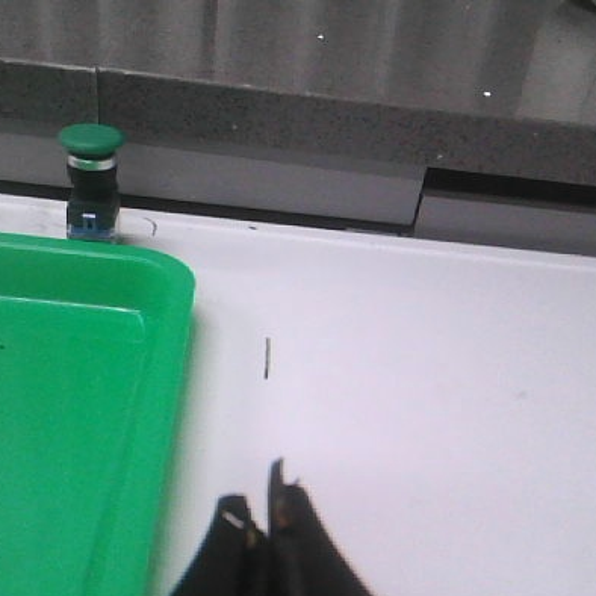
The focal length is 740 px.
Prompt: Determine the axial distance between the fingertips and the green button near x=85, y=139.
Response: 0.343 m.

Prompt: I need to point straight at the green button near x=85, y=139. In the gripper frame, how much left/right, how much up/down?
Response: Left by 0.100 m, up by 0.031 m.

